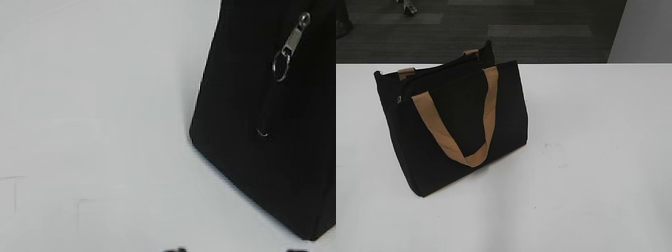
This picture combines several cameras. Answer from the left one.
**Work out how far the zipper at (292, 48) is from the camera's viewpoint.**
It's roughly 0.310 meters from the lens.

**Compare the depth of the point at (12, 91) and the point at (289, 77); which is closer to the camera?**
The point at (289, 77) is in front.

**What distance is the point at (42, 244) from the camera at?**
Maybe 0.409 meters.

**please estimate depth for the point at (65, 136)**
Its depth is about 0.490 meters.

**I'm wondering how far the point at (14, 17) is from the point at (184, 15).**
About 0.199 meters, straight-line.

